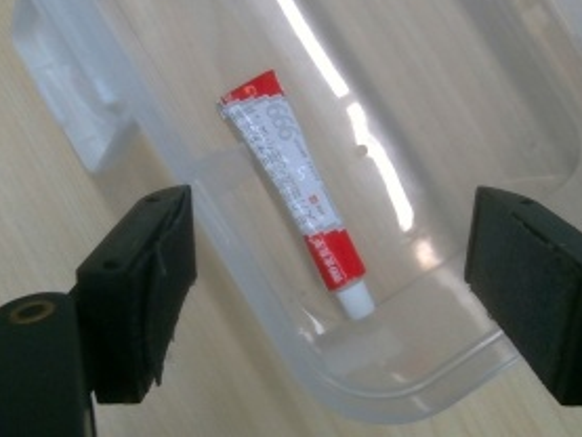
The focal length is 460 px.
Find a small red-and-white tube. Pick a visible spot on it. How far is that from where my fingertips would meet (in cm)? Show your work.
Where the fingertips would meet: at (324, 219), depth ≈ 11.2 cm
Small red-and-white tube: at (297, 190), depth ≈ 21.6 cm
Ahead = object depth − fingertip depth = 21.6 − 11.2 = 10.4 cm
Right of the fingertips ≈ -0.5 cm
Down from the fingertips ≈ -0.6 cm
Straight-line distance = √(ahead² + right² + down²) = √(10.4² + (-0.5)² + (-0.6)²) = 10.4 cm
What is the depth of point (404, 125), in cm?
23.6
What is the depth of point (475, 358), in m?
0.137
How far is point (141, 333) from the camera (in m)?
0.072
